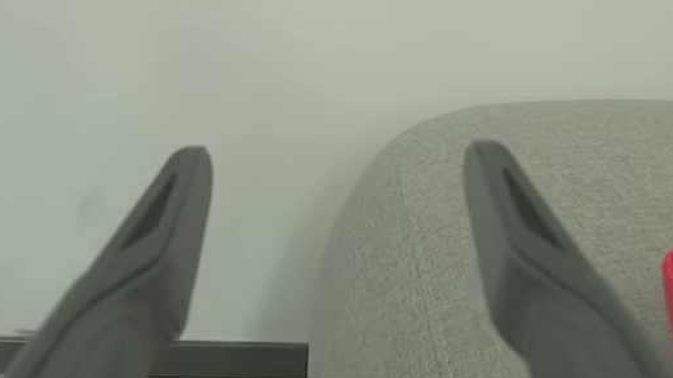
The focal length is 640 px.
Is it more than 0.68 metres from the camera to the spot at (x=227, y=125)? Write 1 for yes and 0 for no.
0
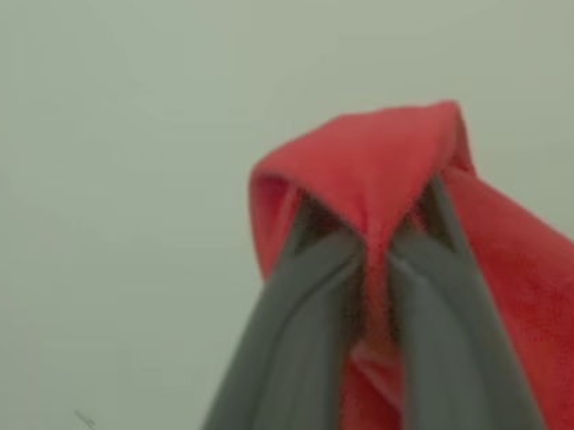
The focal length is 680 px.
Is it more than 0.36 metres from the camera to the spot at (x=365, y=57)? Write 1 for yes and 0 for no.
1
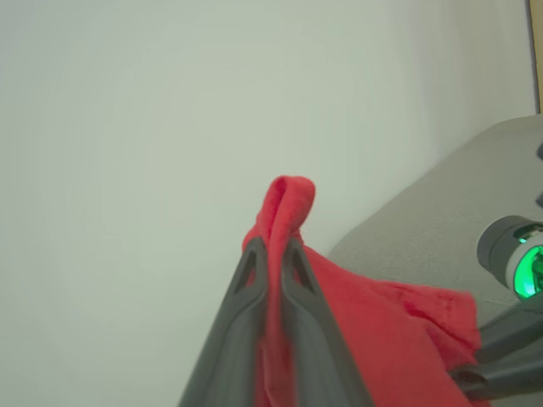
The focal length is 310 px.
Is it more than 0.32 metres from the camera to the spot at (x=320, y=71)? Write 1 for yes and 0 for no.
1
